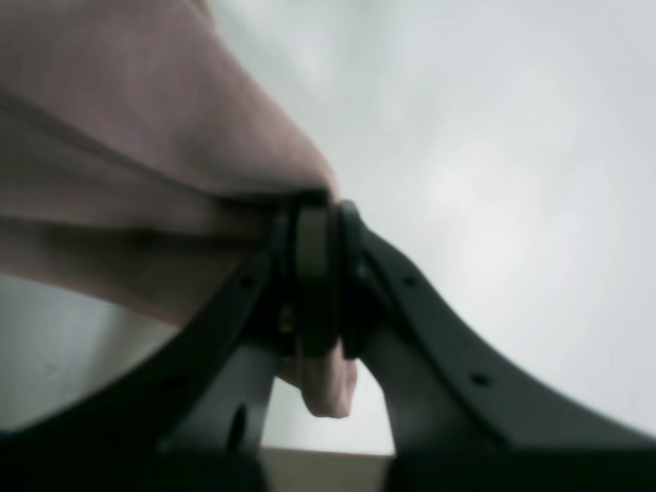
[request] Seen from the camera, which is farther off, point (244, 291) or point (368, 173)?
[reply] Point (368, 173)
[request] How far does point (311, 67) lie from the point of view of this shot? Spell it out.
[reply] One hundred sixty-four millimetres
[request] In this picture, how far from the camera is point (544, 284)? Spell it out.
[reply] Two hundred nine millimetres
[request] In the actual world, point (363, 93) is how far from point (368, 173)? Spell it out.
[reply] Thirty-six millimetres
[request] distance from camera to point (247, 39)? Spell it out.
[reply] One hundred fifty-eight millimetres
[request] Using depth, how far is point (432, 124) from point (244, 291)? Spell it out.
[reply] One hundred thirty-six millimetres
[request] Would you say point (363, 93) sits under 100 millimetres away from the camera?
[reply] No
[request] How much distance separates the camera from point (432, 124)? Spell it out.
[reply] One hundred seventy-eight millimetres
